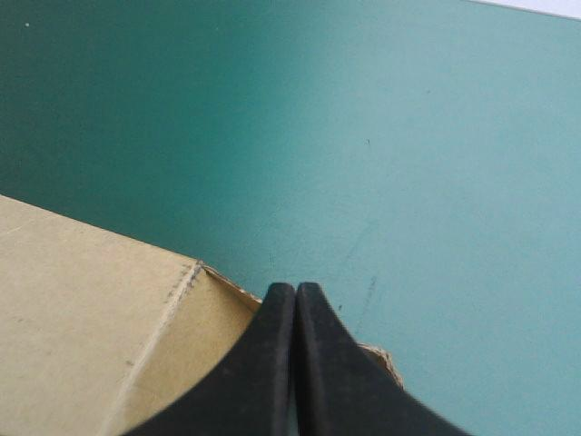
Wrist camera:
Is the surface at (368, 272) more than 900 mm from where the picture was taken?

no

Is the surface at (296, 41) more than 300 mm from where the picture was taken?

yes

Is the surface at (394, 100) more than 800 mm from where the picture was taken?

no

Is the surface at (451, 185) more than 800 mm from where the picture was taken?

no

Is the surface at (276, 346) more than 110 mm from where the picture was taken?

no

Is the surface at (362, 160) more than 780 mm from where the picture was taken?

no

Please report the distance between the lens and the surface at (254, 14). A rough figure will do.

525 mm

